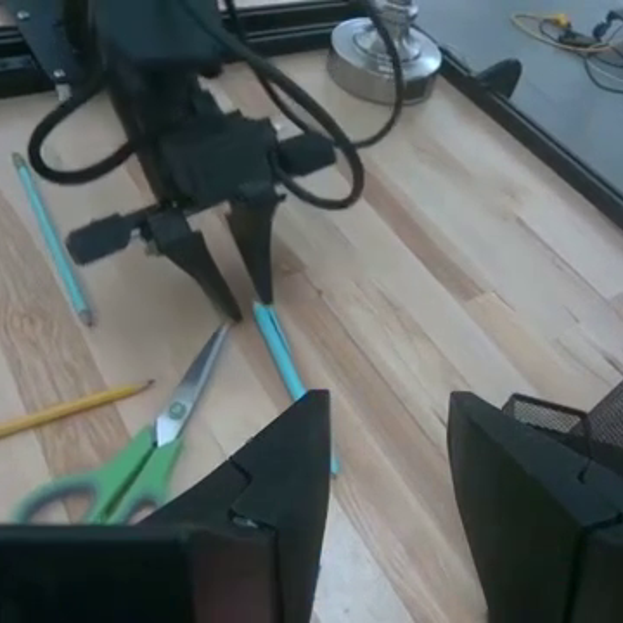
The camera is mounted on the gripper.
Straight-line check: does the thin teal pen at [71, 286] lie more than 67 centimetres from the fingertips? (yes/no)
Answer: no
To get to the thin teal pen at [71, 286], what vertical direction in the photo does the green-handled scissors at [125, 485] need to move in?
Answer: up
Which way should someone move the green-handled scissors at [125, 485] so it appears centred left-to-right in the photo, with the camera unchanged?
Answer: right
